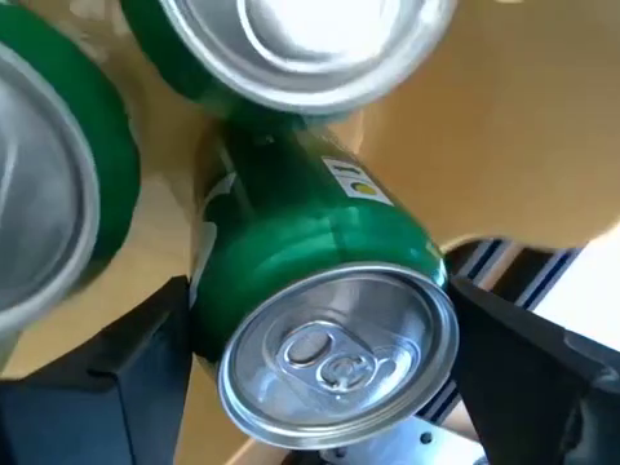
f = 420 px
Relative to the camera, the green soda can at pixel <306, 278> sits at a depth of 3.3 inches.
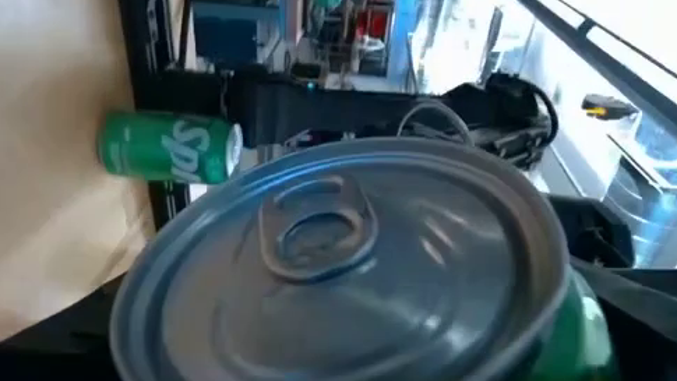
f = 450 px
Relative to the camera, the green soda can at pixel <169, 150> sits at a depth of 15.5 inches.
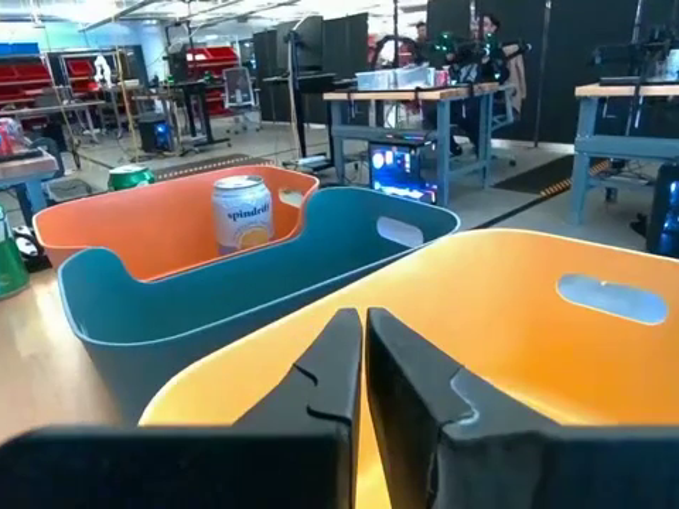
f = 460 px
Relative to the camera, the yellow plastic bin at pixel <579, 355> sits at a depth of 11.0 inches.
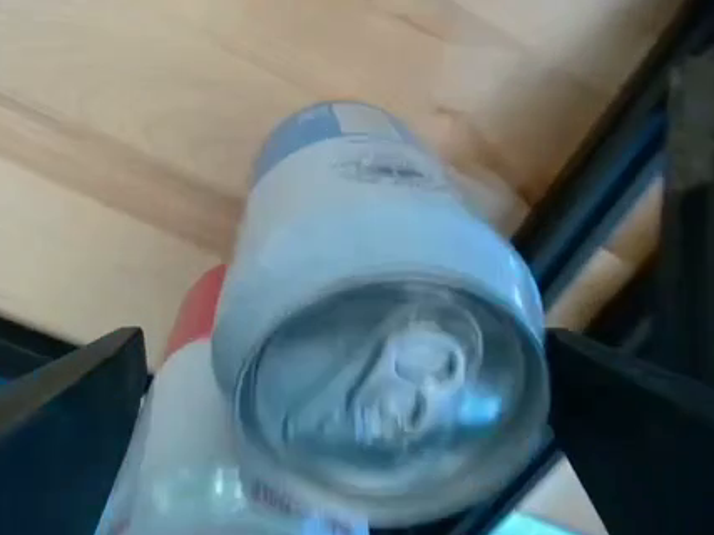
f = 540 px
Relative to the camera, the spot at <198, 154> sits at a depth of 7.9 inches.
